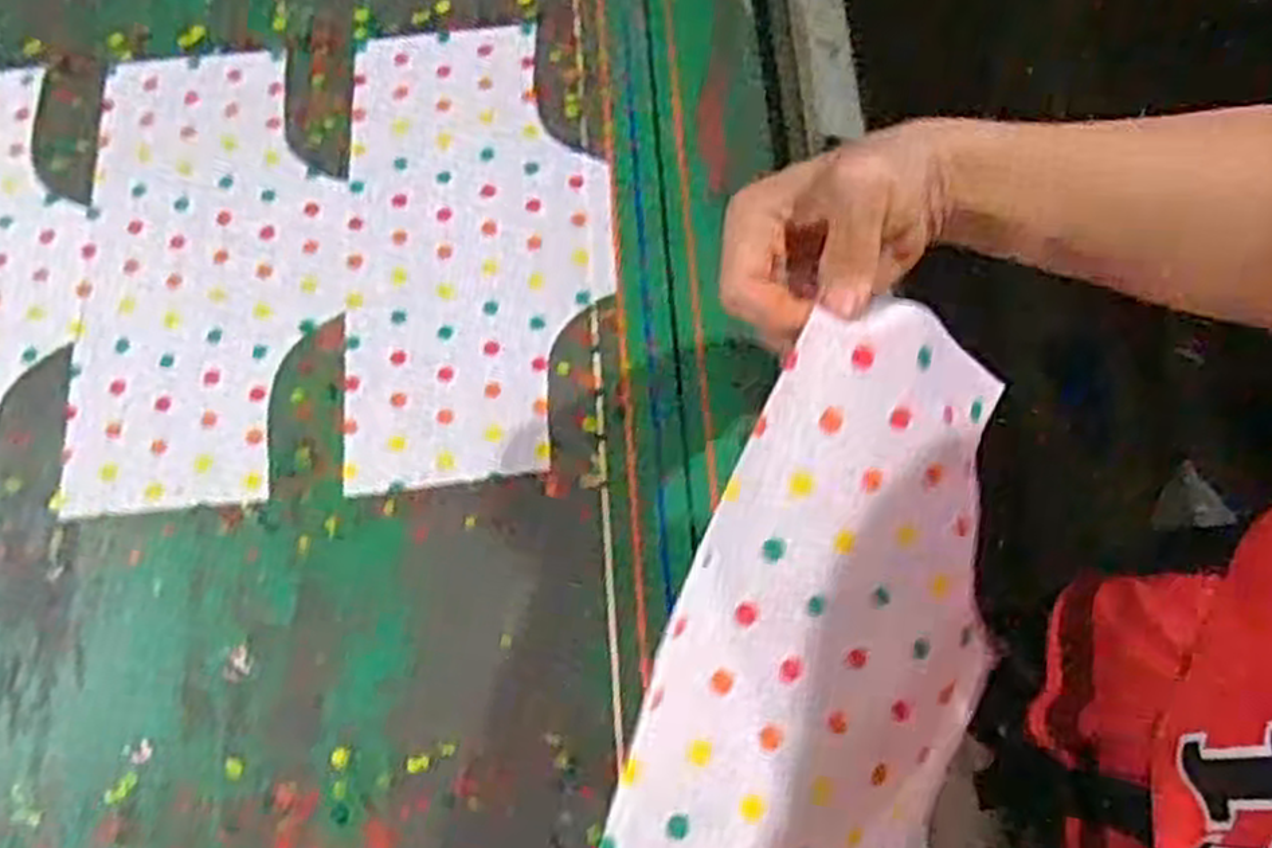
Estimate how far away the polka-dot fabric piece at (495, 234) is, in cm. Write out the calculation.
Edge pixels: (478, 30), (478, 482)
Physical size ≈ 28.5 cm
Apparent size = 482 - 30 = 452 px
Focal length ≈ 1070 px
Depth = focal length × physical size / apparent size = 1070 × 28.5 / 452 = 67.5 cm
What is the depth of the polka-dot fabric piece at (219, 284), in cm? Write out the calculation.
Edge pixels: (237, 54), (189, 508)
Physical size ≈ 28.8 cm
Apparent size = √((237 - 189)² + (508 - 54)²) = 457 px
Depth = focal length × physical size / apparent size = 1070 × 28.8 / 457 = 67.4 cm
